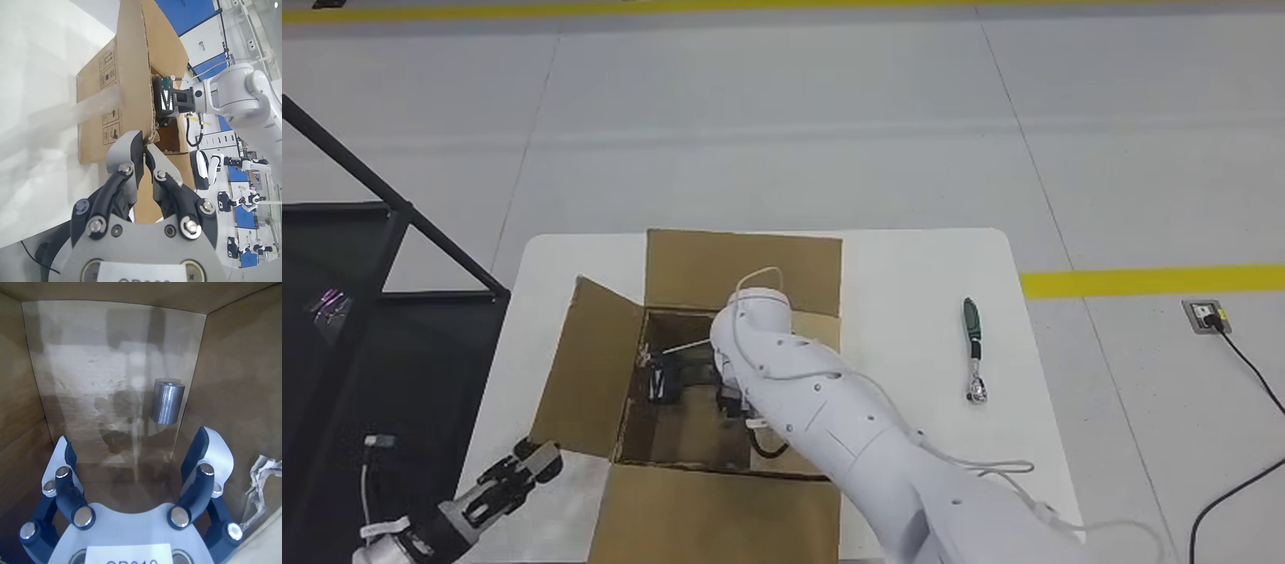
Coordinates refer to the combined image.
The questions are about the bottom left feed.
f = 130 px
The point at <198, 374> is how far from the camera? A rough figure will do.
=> 17 cm
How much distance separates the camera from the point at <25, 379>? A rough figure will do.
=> 15 cm
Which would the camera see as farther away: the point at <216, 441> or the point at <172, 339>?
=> the point at <172, 339>
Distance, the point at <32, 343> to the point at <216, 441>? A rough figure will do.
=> 23 cm
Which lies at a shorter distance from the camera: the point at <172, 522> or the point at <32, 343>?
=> the point at <172, 522>
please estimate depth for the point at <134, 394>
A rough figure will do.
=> 19 cm
